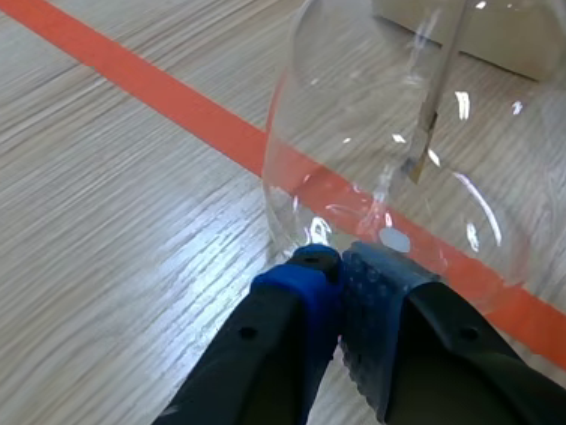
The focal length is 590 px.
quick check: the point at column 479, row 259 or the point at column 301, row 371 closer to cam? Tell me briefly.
The point at column 301, row 371, I think.
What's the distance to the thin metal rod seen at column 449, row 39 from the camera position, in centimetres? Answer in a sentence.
The camera is 13.4 cm from the thin metal rod seen at column 449, row 39.
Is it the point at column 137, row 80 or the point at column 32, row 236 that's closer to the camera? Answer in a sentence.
I'd say the point at column 32, row 236.
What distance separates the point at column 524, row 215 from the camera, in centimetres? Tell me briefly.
Maybe 21.6 cm.
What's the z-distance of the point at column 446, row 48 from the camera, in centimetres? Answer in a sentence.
I'd say 13.6 cm.
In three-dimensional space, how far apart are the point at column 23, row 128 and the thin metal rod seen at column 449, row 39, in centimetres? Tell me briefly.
~17.6 cm
